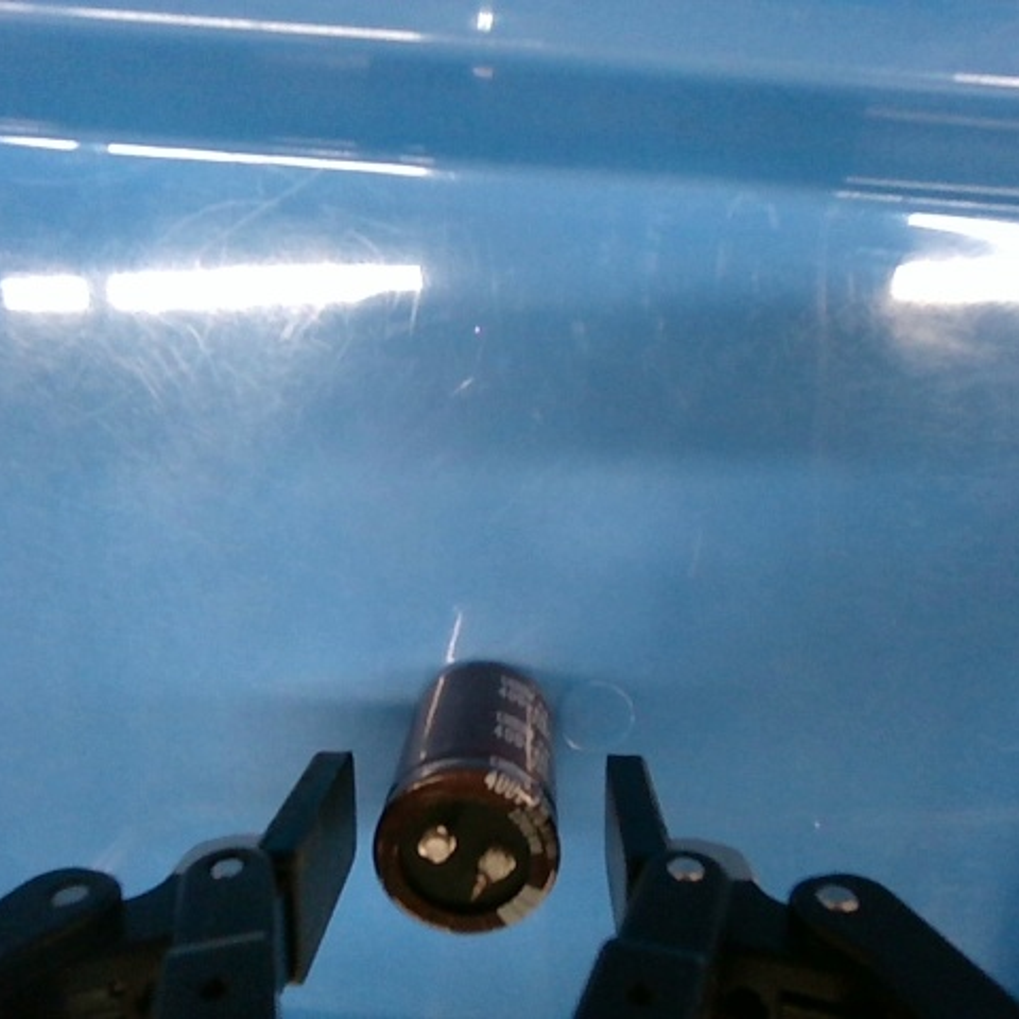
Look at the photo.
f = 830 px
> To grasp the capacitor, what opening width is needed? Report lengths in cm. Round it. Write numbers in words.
three centimetres
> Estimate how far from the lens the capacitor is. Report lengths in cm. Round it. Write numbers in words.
thirteen centimetres
